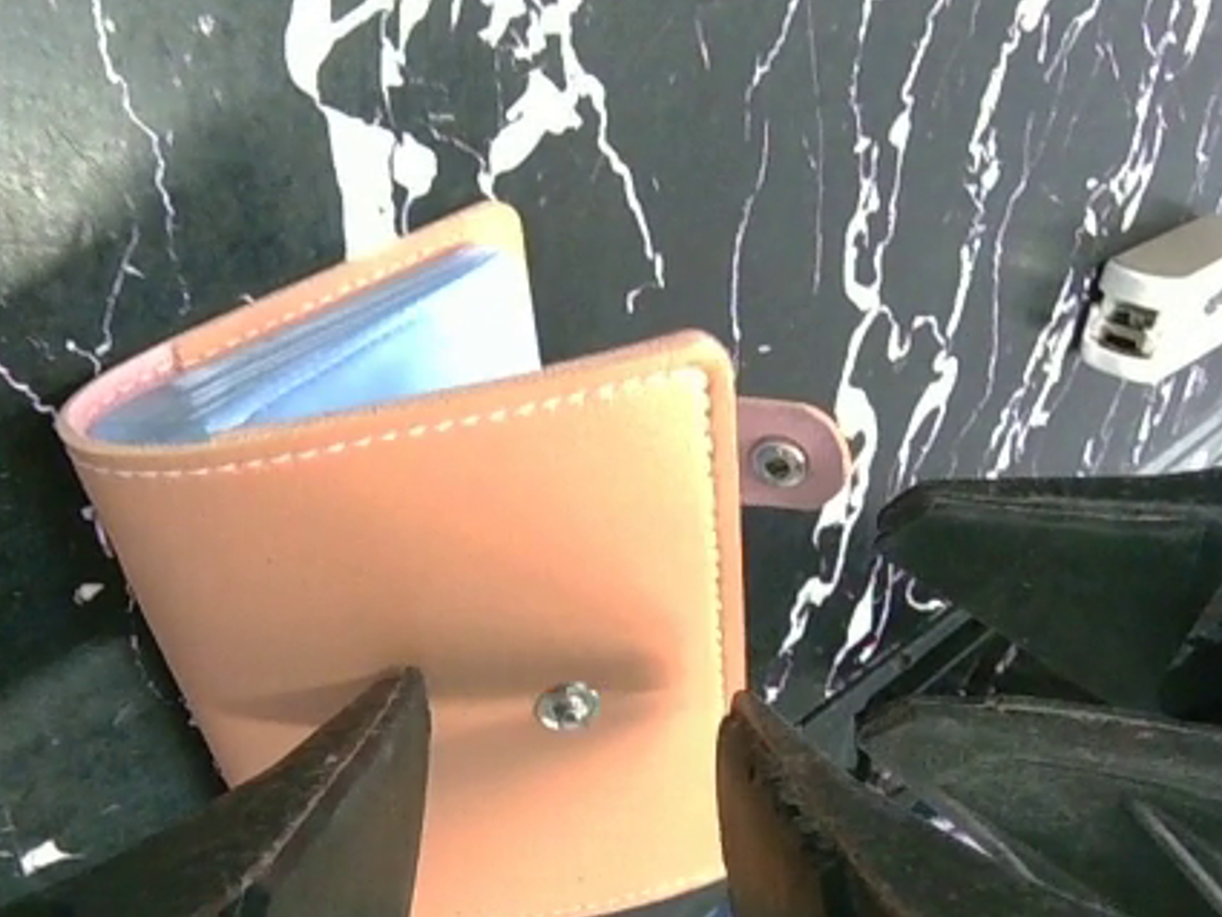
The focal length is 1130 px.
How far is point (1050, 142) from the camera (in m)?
0.305
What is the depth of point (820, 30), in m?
0.211
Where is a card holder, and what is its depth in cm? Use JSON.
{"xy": [521, 533], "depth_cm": 13.3}
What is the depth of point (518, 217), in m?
0.177
